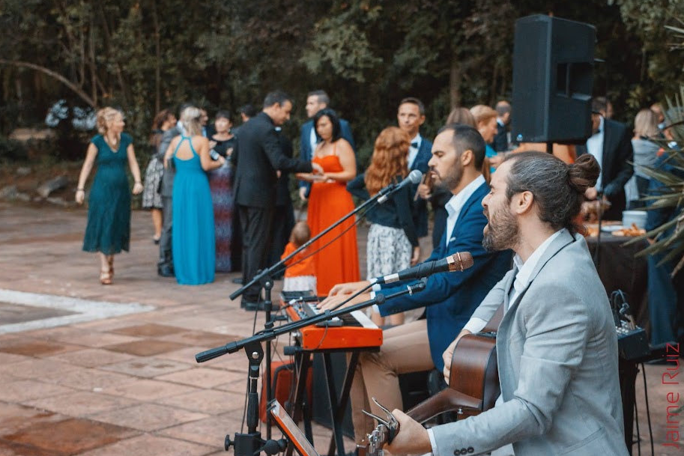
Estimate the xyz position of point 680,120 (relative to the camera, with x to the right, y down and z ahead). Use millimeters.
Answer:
(2057, -655, 5473)

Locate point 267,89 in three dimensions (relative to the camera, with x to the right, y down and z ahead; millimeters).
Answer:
(-1503, -2808, 18251)

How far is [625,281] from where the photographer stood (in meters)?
6.88

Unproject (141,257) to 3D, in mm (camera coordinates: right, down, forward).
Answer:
(-2715, 395, 12180)

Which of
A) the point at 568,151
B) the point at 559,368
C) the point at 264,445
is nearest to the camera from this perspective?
the point at 559,368

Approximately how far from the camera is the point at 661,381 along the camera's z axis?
6.12 meters

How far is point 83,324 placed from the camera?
7828 millimetres

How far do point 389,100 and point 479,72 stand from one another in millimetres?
2083

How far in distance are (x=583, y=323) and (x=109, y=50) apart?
19.5 m

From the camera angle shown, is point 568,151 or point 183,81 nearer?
point 568,151

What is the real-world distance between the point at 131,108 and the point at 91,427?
1649 centimetres

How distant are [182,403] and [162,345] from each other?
1.64 metres

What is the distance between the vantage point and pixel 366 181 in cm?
712

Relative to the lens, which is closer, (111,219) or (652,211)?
(652,211)

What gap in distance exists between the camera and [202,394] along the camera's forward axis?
5.70 metres

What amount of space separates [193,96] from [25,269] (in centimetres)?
991

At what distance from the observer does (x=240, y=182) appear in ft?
28.8

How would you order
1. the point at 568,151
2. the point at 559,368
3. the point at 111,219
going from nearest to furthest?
the point at 559,368, the point at 568,151, the point at 111,219

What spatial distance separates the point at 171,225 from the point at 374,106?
8.15 metres

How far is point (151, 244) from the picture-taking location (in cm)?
1354

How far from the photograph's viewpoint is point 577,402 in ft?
8.17

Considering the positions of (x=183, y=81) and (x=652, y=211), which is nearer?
(x=652, y=211)

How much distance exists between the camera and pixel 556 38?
5.93 metres
